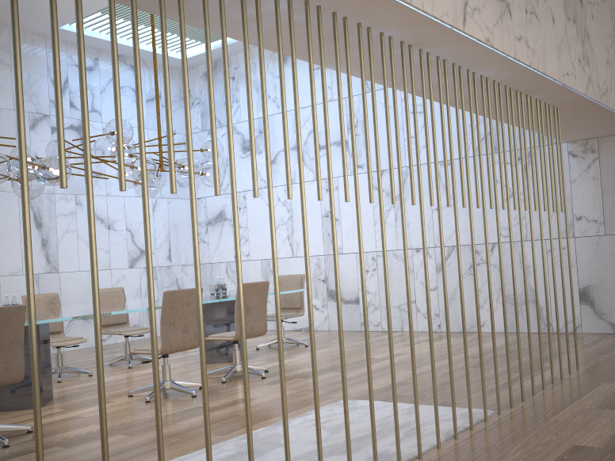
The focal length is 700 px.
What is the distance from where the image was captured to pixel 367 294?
36.5 feet

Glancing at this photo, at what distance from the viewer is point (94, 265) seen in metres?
2.33

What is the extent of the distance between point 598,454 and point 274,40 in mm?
2999

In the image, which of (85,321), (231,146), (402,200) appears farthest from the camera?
(85,321)

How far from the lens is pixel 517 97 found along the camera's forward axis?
5.78 meters

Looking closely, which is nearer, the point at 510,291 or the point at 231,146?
the point at 231,146

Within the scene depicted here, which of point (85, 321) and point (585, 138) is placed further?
point (85, 321)

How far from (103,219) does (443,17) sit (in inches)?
347

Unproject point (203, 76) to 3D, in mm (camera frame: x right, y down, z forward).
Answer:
(-1965, -2902, 13247)

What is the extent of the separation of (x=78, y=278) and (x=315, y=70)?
5.15m

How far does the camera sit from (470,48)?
4677 millimetres

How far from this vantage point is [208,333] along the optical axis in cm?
852

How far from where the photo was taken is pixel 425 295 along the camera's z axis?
414 inches

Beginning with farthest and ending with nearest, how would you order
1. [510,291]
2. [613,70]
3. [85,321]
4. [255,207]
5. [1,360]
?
[255,207], [85,321], [510,291], [613,70], [1,360]

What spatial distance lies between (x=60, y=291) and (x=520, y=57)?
830cm

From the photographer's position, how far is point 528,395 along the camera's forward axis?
5.57 meters

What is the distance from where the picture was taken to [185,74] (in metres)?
2.75

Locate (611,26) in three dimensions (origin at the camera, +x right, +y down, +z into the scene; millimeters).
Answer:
(3149, -2115, 7405)

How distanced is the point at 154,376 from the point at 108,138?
4830 millimetres

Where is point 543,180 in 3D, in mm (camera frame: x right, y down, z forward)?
(2037, -434, 6136)

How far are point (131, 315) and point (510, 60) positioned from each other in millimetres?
8732

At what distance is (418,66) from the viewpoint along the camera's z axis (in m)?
5.04

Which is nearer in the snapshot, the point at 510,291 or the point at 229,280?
the point at 510,291
